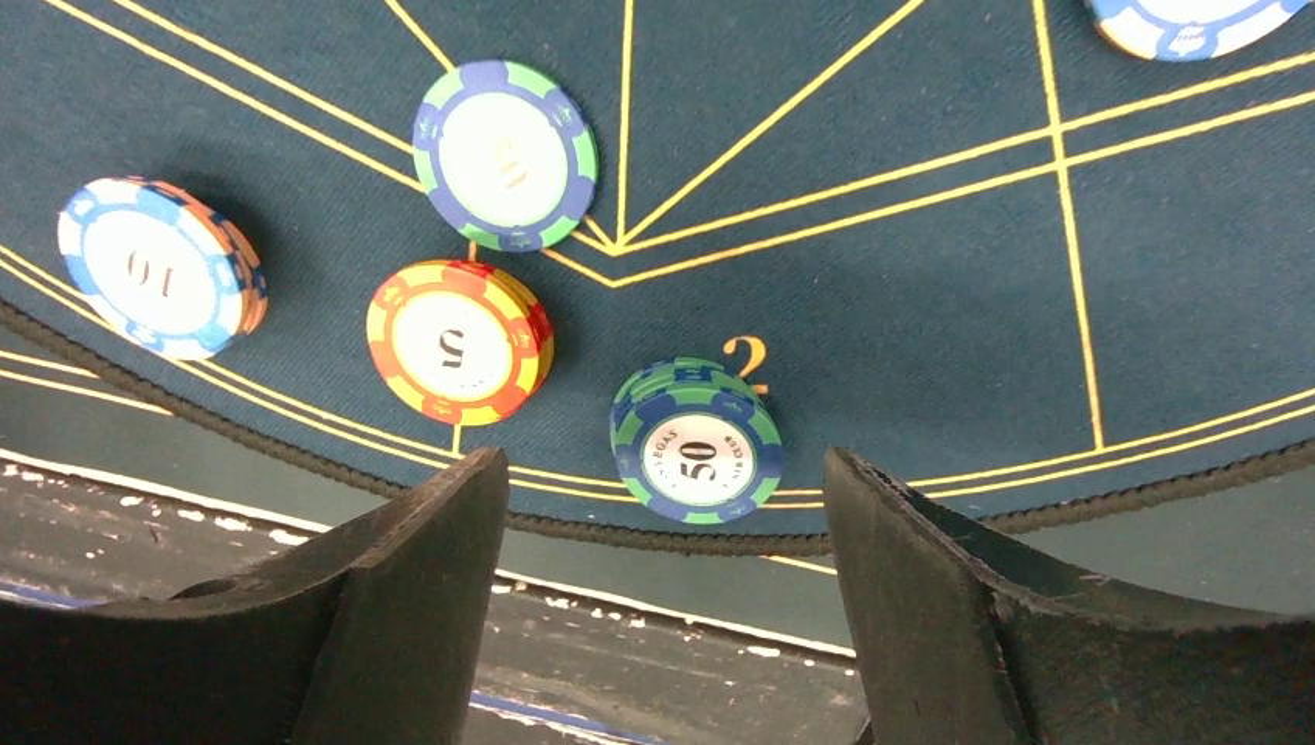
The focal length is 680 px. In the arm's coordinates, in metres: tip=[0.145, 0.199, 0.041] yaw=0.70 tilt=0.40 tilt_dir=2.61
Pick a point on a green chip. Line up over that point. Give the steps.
Green chip: pixel (697, 441)
Where the gripper would land: (670, 463)
Offset right in the picture ≈ 0.006 m
Offset up in the picture ≈ 0.005 m
Picture right, in the arm's axes = (cos(yaw), sin(yaw)) = (cos(0.70), sin(0.70)) = (0.765, 0.644)
Picture up, in the arm's axes = (-sin(yaw), cos(yaw)) = (-0.644, 0.765)
Move = offset right × picture right + offset up × picture up = 0.006 × (0.765, 0.644) + 0.005 × (-0.644, 0.765) = (0.001, 0.008) m
Goal = tip + move = (0.145, 0.199) + (0.001, 0.008) = (0.146, 0.207) m
Length of the move = √(0.001² + 0.008²) = 0.008 m
Already lined up (within 0.02 m)? 0.008 < 0.02, so yes
